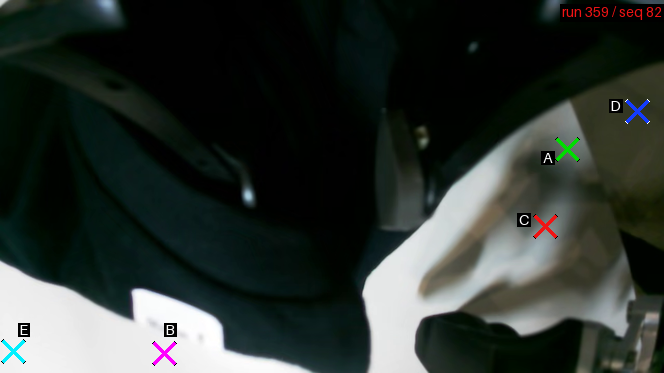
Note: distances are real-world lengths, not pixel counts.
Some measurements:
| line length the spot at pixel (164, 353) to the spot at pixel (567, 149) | 29.4 cm |
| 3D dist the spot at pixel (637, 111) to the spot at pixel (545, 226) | 104.5 cm |
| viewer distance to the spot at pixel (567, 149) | 17.7 cm |
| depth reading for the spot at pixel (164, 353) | 18.9 cm |
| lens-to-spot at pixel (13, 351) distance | 18.6 cm |
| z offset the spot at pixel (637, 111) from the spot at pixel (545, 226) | 65.1 cm |
